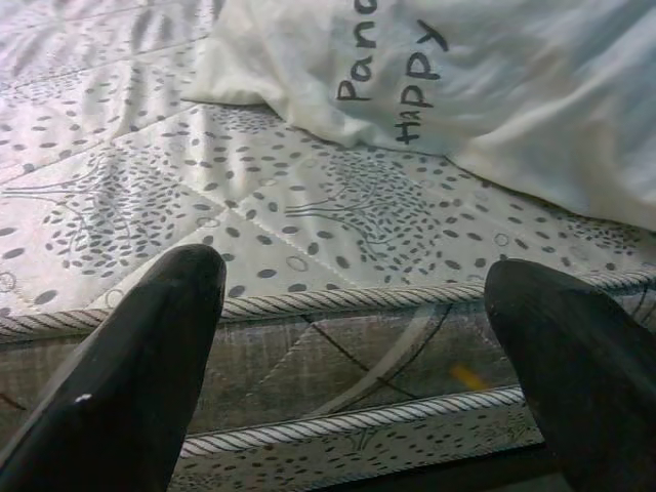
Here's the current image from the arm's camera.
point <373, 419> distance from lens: 22 cm
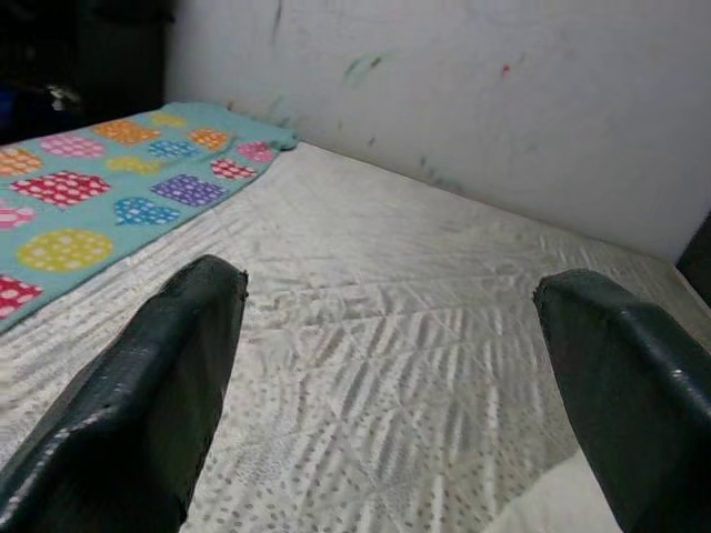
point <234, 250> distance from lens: 83 cm
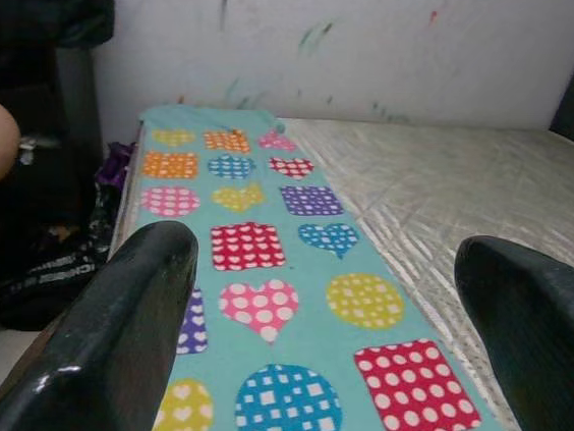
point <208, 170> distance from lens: 97 cm
